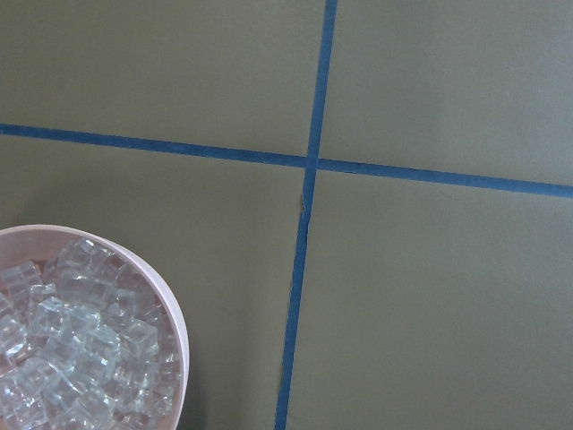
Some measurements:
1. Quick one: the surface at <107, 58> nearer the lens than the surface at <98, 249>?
No.
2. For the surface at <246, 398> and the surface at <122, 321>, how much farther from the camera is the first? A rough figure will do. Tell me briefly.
Depth difference is 5cm.
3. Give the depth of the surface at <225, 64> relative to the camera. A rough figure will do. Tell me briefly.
About 38cm from the camera.
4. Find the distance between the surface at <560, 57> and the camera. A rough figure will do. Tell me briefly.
36cm or so.
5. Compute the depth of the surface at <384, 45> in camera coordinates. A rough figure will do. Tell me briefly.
Depth: 37cm.
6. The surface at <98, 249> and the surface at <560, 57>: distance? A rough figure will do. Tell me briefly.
About 42cm, straight-line.
